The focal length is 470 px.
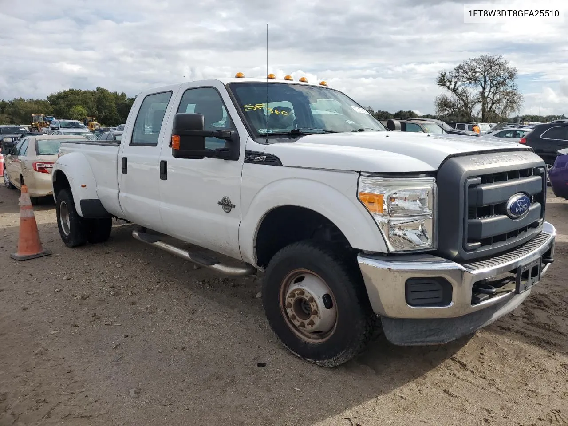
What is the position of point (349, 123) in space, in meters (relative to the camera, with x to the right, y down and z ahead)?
(0.59, -0.81, 4.19)

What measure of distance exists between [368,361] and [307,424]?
0.84m

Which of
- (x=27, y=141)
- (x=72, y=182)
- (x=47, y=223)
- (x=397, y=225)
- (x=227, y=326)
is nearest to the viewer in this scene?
(x=397, y=225)

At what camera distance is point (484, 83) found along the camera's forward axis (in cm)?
4094

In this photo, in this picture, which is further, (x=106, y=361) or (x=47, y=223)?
(x=47, y=223)

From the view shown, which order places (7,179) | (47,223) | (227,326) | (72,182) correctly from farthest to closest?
(7,179) → (47,223) → (72,182) → (227,326)

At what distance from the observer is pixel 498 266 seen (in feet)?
8.99

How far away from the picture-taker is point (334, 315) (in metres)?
3.07

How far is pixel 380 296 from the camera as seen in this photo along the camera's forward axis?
8.89 ft

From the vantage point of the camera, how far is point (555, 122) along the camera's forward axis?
1210 cm

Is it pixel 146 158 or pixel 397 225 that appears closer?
pixel 397 225

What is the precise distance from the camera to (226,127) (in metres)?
3.79

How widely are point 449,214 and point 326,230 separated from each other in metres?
0.94

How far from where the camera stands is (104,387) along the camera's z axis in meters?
3.06

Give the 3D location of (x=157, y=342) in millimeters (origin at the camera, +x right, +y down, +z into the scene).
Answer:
(-1002, 1023, 3699)

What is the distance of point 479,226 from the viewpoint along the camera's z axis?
2.72m

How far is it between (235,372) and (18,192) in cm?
1173

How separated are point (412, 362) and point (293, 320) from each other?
91 centimetres

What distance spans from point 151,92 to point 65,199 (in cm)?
226

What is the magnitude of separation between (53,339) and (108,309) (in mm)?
653

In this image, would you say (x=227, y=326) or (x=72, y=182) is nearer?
(x=227, y=326)

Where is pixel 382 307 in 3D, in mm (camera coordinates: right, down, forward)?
(577, 551, 2734)

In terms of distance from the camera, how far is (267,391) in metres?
2.99
